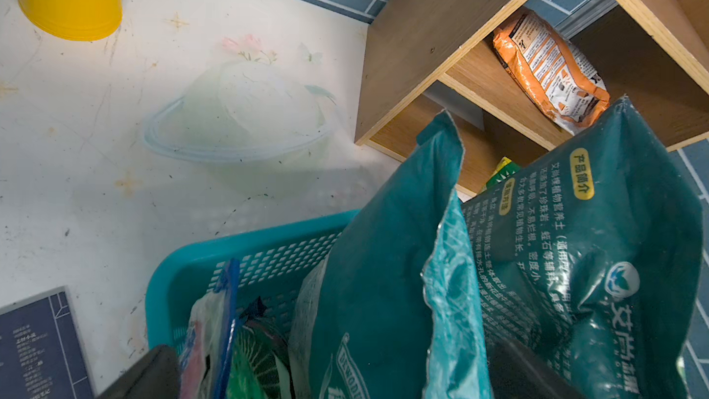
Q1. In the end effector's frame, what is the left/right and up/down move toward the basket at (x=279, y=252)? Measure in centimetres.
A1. left by 5.0, down by 11.0

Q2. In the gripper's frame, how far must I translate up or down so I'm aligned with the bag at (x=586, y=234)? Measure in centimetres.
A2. down by 2.1

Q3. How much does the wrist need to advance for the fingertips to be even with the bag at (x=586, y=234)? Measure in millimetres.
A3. 73

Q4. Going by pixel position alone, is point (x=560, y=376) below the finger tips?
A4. yes

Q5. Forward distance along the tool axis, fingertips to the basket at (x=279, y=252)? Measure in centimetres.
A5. 16.0

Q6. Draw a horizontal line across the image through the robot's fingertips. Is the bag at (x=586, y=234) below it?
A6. no

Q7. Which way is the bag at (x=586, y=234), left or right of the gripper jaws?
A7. right

